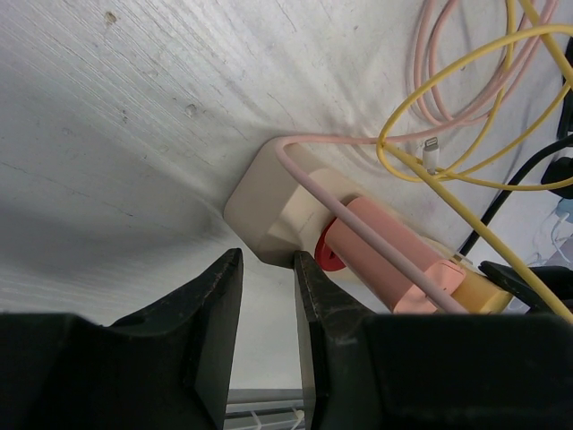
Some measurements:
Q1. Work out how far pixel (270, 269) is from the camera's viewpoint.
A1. It's about 0.193 m away.

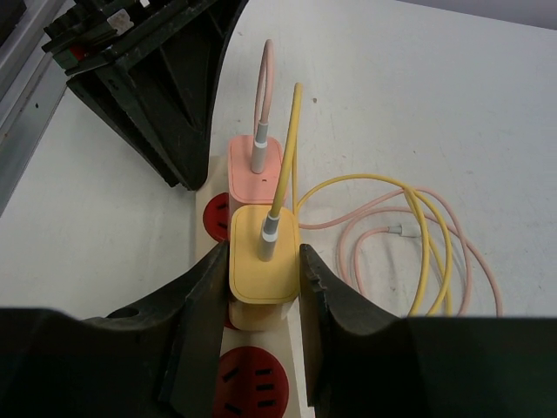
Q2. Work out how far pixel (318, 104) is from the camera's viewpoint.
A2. It's about 0.302 m away.

